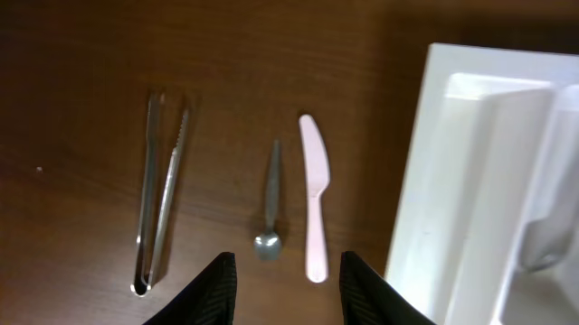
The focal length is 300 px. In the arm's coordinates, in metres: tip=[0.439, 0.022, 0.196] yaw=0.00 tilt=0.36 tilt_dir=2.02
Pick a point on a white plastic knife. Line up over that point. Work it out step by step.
White plastic knife: at (314, 149)
Spot straight below the gripper: (322, 171)
Gap right in the picture: about -0.009 m
Gap up in the picture: about 0.021 m
Picture right, in the arm's axes = (cos(yaw), sin(yaw)) = (cos(0.00), sin(0.00)) = (1.000, 0.000)
Picture up, in the arm's axes = (-sin(yaw), cos(yaw)) = (0.000, 1.000)
Move = gap right * picture right + gap up * picture up = -0.009 * (1.000, 0.000) + 0.021 * (0.000, 1.000) = (-0.009, 0.021) m
Goal = tip + move = (0.439, 0.022) + (-0.009, 0.021) = (0.430, 0.043) m
Distance to move = sqrt((-0.009)^2 + 0.021^2) = 0.023 m
Lined up to begin with (within 0.02 m)? 0.023 >= 0.02, so no
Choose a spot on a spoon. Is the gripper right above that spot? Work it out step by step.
Spoon: at (268, 242)
Spot straight below the gripper: (322, 171)
Gap right in the picture: about -0.055 m
Gap up in the picture: about -0.077 m
Picture right, in the arm's axes = (cos(yaw), sin(yaw)) = (cos(0.00), sin(0.00)) = (1.000, 0.000)
Picture up, in the arm's axes = (-sin(yaw), cos(yaw)) = (0.000, 1.000)
Move = gap right * picture right + gap up * picture up = -0.055 * (1.000, 0.000) + (-0.077) * (0.000, 1.000) = (-0.055, -0.077) m
Goal = tip + move = (0.439, 0.022) + (-0.055, -0.077) = (0.384, -0.055) m
Distance to move = sqrt((-0.055)^2 + (-0.077)^2) = 0.095 m
Lined up (within 0.02 m)? 0.095 >= 0.02, so no
